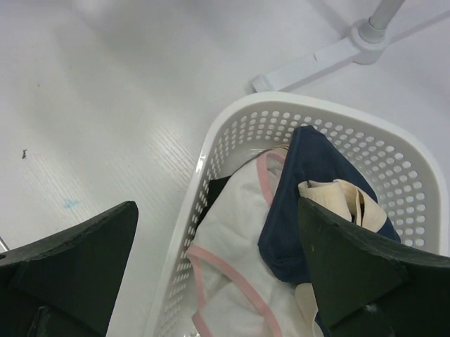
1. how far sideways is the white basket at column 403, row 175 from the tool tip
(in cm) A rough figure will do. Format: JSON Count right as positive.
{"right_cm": 20}
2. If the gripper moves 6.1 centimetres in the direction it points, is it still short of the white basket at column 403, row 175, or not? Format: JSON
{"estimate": true}
